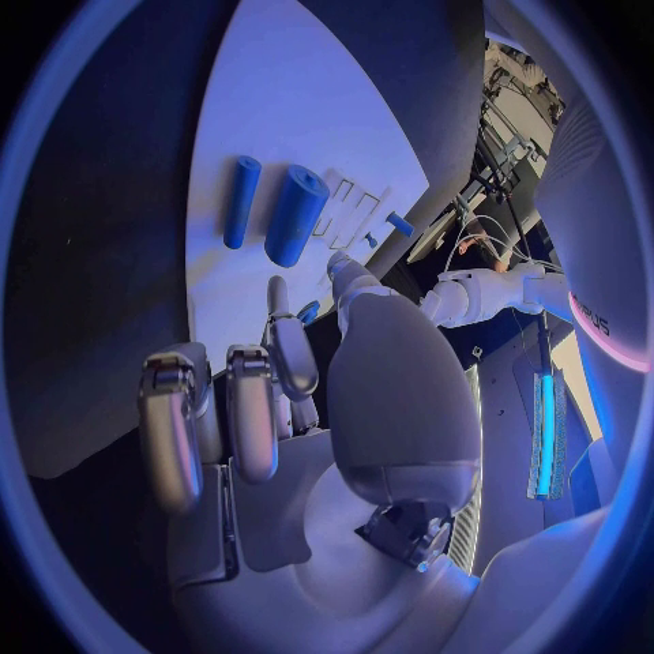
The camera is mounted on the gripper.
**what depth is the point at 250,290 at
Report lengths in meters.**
0.199 metres

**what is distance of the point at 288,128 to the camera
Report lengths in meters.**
0.087 metres

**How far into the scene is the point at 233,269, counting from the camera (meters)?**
0.155 metres

